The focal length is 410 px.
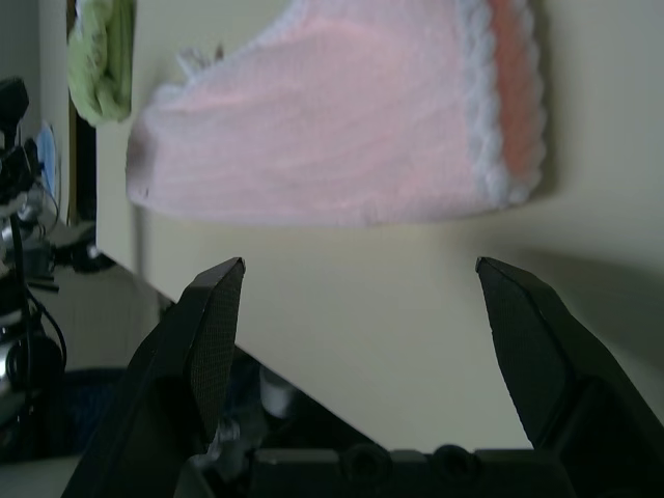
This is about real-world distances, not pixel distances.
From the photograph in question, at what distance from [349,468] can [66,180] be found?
136.5 cm

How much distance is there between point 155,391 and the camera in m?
0.077

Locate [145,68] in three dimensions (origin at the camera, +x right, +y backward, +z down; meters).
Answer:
(-0.238, -0.534, -0.238)

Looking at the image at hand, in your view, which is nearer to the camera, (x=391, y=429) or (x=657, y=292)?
(x=657, y=292)

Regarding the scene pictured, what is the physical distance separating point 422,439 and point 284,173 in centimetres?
17.2

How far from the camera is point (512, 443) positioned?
16.5 centimetres

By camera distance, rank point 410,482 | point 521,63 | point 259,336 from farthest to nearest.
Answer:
point 259,336
point 521,63
point 410,482

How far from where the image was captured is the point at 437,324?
0.191 meters

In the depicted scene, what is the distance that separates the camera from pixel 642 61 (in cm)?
12.7

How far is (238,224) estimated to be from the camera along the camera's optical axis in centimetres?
34.0

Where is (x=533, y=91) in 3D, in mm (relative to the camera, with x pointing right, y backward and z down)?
(75, -146, -57)

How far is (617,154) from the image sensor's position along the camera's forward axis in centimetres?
13.4

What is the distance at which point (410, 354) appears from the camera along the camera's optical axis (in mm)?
204

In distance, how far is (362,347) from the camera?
23.0cm

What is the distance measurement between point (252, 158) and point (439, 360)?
0.188m

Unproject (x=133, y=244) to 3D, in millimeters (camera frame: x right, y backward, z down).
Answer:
(-292, -617, -7)

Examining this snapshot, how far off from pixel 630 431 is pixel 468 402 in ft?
0.391

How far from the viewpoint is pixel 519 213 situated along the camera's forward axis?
16.0 centimetres

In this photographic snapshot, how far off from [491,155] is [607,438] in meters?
0.105

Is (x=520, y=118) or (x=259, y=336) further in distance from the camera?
(x=259, y=336)

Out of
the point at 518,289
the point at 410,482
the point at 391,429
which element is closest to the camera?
the point at 410,482

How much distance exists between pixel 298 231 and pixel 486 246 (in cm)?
13.5

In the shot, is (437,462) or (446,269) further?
(446,269)
